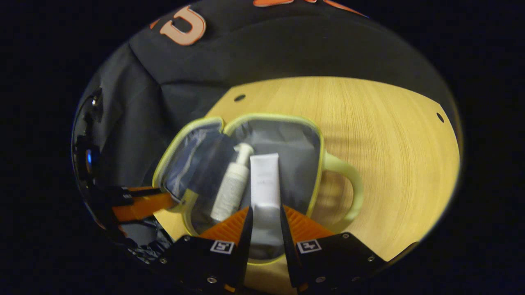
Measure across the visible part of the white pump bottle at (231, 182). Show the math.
Physical size ~ 4.2 cm
Opposite edges: (222, 179), (245, 188)
Size in the image = sqrt((245 - 222)**2 + (188 - 179)**2) = 25 px
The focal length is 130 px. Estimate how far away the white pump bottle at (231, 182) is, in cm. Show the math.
Depth = focal length * physical size / size in the image = 130 * 4.2 / 25 = 21.8 cm
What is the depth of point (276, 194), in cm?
17.7
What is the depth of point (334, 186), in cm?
18.5
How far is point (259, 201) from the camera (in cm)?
17.1
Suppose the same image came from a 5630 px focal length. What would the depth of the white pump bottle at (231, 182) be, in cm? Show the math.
Depth = focal length * physical size / size in the image = 5630 * 4.2 / 25 = 945.8 cm
